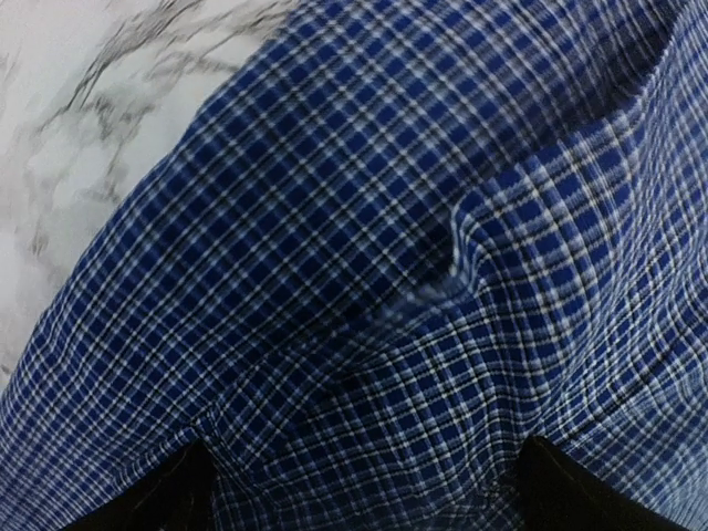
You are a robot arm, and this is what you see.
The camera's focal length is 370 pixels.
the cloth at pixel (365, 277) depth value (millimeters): 82
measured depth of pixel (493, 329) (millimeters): 81
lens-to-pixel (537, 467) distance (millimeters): 81
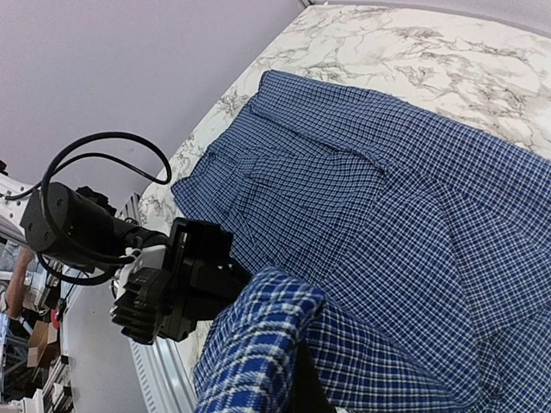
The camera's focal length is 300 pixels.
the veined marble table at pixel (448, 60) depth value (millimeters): 331
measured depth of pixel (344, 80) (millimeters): 443
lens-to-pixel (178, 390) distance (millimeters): 368
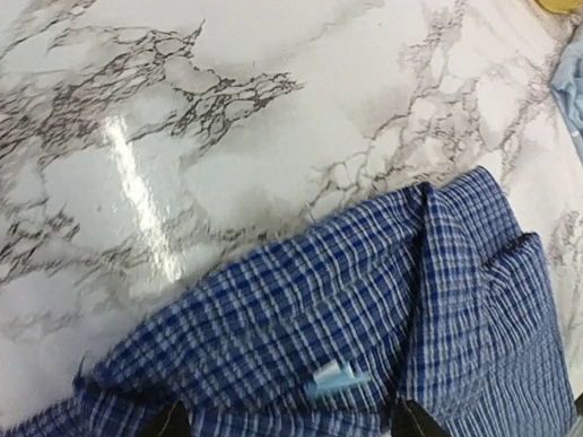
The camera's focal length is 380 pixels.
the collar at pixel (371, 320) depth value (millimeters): 143
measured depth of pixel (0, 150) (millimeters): 120
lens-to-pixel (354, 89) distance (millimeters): 194
